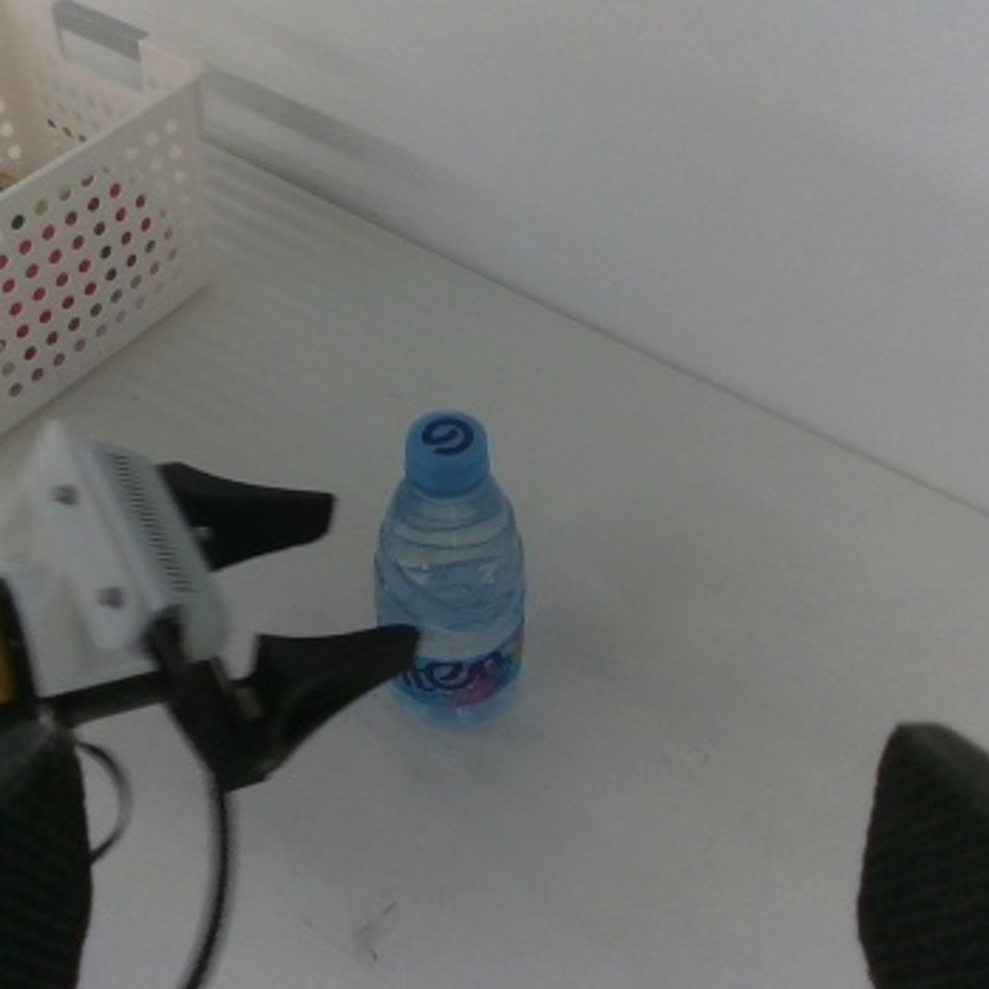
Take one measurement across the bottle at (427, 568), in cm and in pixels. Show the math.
Physical span: about 6.1 cm
Opposite edges: (375, 568), (522, 568)
Span in the image = 522 - 375 = 147 px
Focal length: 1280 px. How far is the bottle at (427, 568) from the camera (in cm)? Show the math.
Depth = focal length * physical span / span in the image = 1280 * 6.1 / 147 = 53.1 cm
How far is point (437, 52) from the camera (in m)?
0.713
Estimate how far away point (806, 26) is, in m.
0.559
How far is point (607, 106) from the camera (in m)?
0.658
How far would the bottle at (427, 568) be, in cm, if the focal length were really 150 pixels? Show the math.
Depth = focal length * physical span / span in the image = 150 * 6.1 / 147 = 6.2 cm
